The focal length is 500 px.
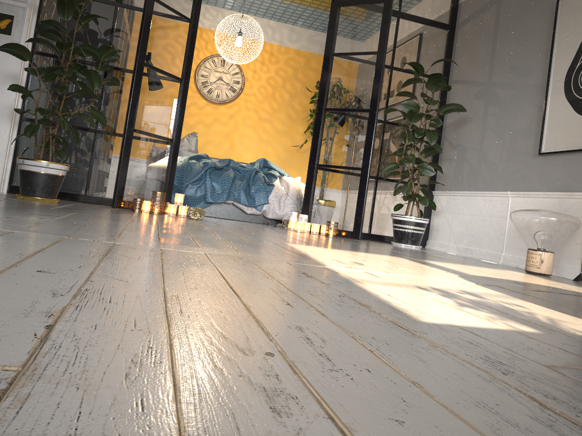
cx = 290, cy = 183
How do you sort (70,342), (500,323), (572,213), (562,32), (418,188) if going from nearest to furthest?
(70,342) < (500,323) < (572,213) < (562,32) < (418,188)

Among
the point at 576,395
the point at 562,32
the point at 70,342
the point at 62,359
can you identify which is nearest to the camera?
the point at 62,359

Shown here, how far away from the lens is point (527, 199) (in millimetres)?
3958

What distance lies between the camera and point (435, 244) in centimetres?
508

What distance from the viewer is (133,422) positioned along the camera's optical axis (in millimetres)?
447

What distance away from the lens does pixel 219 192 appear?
16.6 feet

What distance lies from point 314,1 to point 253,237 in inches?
181

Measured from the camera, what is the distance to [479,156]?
463 cm

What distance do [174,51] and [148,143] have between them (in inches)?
33.7

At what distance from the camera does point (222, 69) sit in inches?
289

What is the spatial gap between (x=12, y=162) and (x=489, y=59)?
4338 mm

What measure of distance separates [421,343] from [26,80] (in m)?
4.33

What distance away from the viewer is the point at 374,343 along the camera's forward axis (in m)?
0.85

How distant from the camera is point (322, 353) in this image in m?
0.74

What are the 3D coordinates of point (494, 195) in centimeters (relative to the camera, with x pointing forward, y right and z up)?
(433, 175, -10)

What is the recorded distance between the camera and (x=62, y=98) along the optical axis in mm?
3807

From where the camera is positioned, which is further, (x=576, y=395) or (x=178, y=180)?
(x=178, y=180)

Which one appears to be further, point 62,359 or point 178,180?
point 178,180

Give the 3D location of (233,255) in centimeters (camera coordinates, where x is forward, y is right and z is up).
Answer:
(189, -22, -27)

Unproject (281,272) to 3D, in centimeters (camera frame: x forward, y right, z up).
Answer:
(162, -3, -29)

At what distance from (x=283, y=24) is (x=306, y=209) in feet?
12.6

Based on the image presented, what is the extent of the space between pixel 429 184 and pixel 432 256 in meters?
1.59

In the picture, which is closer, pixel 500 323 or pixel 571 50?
pixel 500 323
